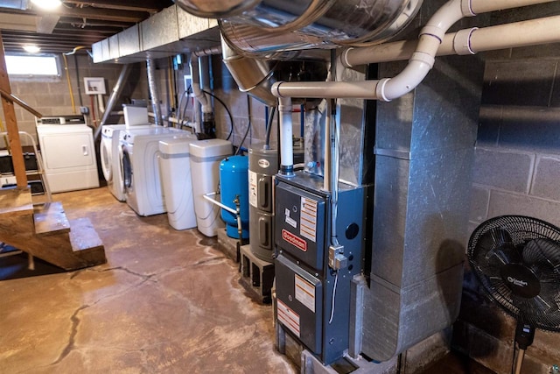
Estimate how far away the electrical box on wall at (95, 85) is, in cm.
612.9
